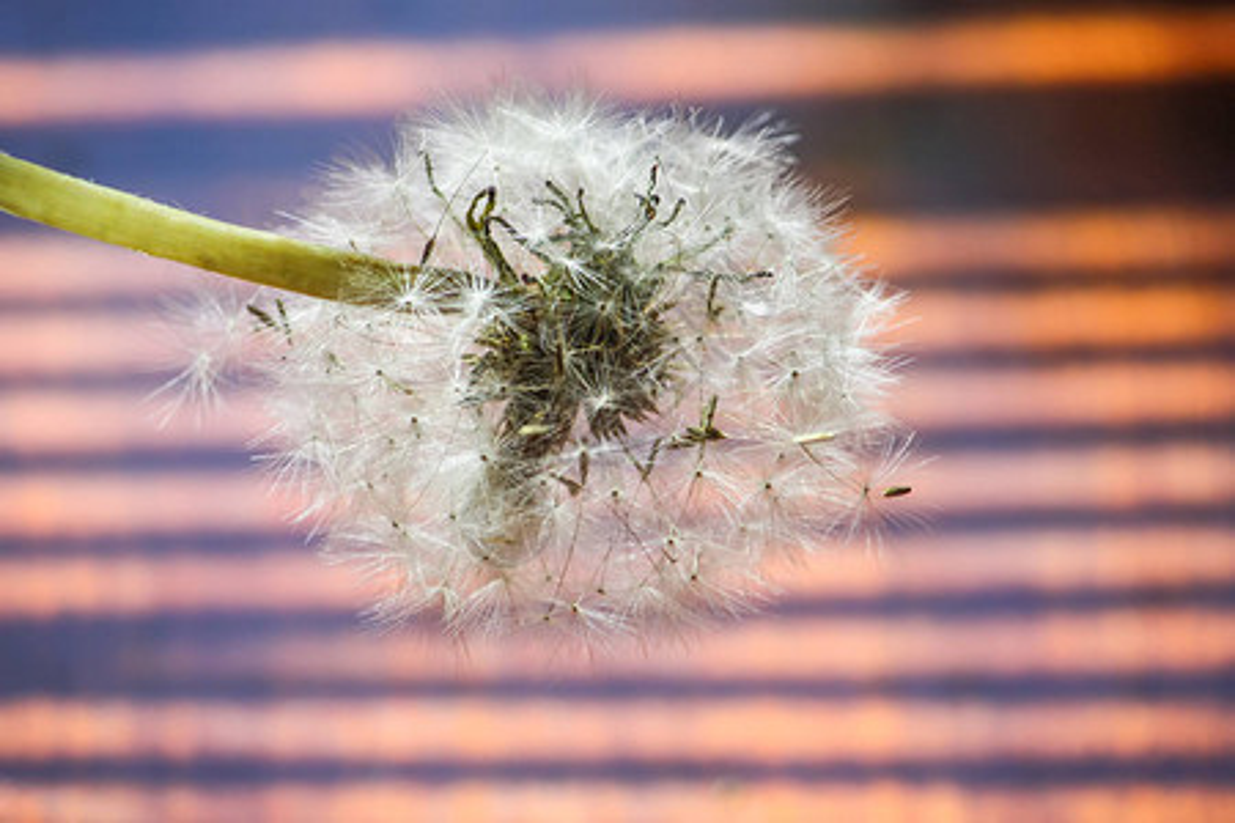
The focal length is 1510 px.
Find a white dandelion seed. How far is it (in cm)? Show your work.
Position in the image: (577, 368)
Edge pixels: (264, 374), (885, 363)
Apparent size = sqrt((885 - 264)^2 + (374 - 363)^2) = 621 px
Real size: about 4.3 cm
Distance = focal length * real size / apparent size = 1510 * 4.3 / 621 = 10.5 cm
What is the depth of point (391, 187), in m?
0.108
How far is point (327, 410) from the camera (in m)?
0.107
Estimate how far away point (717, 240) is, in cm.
10.3
